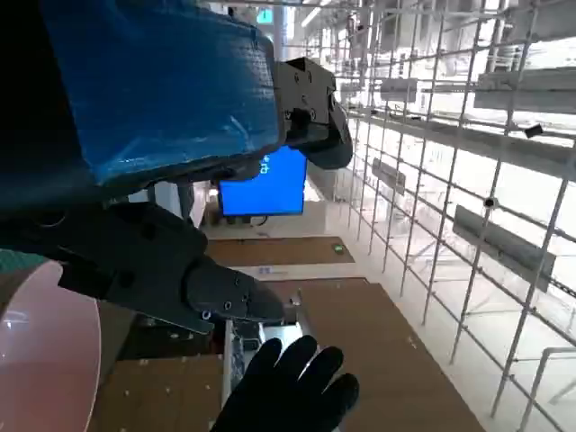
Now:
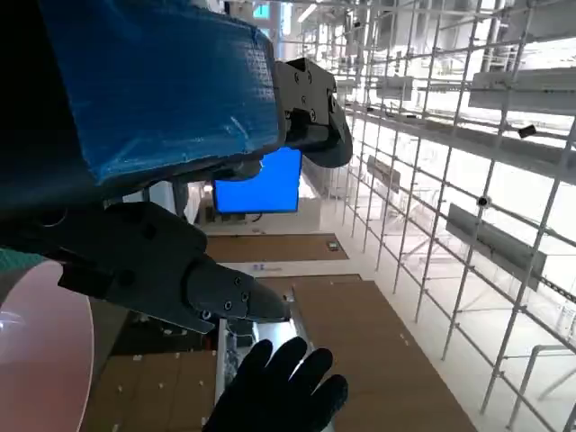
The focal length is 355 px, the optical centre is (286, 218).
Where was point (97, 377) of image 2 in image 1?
[104, 381]
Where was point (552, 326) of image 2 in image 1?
[562, 328]
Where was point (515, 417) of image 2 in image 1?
[526, 421]
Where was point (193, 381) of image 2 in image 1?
[199, 385]
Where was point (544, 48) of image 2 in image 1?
[549, 47]
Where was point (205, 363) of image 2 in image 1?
[212, 367]
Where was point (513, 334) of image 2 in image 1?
[523, 336]
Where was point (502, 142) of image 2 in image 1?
[508, 142]
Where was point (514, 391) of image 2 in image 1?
[525, 394]
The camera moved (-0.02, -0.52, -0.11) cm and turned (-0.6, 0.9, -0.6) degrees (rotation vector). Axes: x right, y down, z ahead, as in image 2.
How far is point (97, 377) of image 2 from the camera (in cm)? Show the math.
Same point in image 1: (104, 381)
Lens distortion: small
With the camera's turn undone = (104, 381) rotated by (0.6, -0.9, 0.6) degrees = (96, 376)
Disparity in x = 96 - 97 = -1 px, too small to triangulate
Estimated depth ~ 240.2 cm
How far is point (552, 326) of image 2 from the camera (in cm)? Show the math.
Same point in image 1: (562, 328)
Lens distortion: small
With the camera's turn undone = (562, 328) rotated by (0.6, -0.9, 0.6) degrees = (551, 325)
Disparity in x = 551 - 552 = -1 px, too small to triangulate
Estimated depth ~ 245.9 cm
